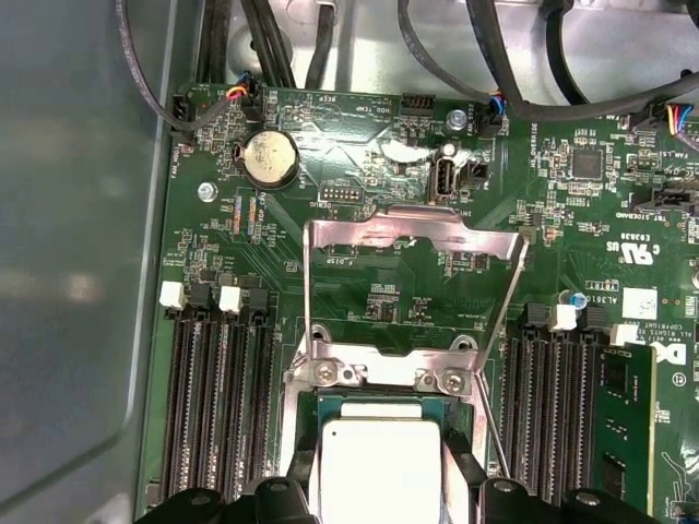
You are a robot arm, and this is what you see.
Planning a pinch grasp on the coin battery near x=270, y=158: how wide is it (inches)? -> 1.0 inches
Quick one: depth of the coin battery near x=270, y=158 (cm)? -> Close to 16.3 centimetres.
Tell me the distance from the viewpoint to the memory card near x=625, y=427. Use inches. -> Looks like 5.5 inches.
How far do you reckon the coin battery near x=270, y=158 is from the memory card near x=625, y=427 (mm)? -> Roughly 153 millimetres.
